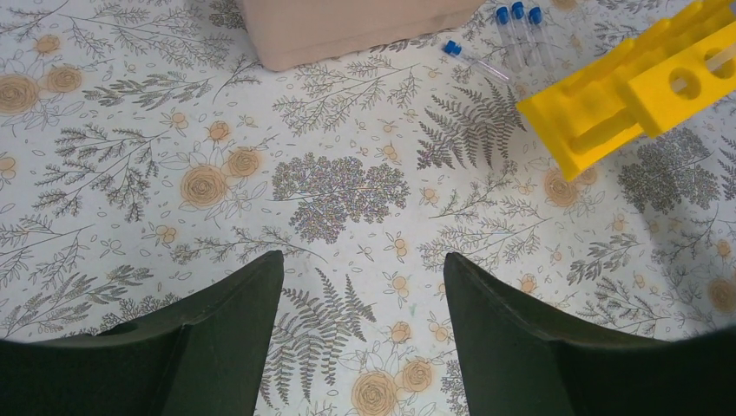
Input: how far away is the surface at (555, 295) from the camera in this shot
Answer in centimetres.
Output: Somewhere near 37.5 centimeters.
Input: Estimate, in the real 3D scene, the distance from the surface at (271, 208) to the surface at (469, 55). Answer in centimetres.
Output: Approximately 28.3 centimeters.
Input: Distance from the surface at (412, 282) to the surface at (555, 96)? Answer in centimetres.
Output: Straight line: 20.4 centimeters.
Input: Checking: how far is the surface at (271, 208) from my camera right now? Answer in centimetres.
Output: The surface at (271, 208) sits about 34.3 centimeters away.
Input: Looking at this photo, is the surface at (206, 370) or the surface at (469, 55) farther from where the picture was taken?
Output: The surface at (469, 55) is deeper.
Input: Between the surface at (206, 370) and the surface at (555, 295), what's the distance? Answer in centimetres.
Output: Just about 37.3 centimeters.
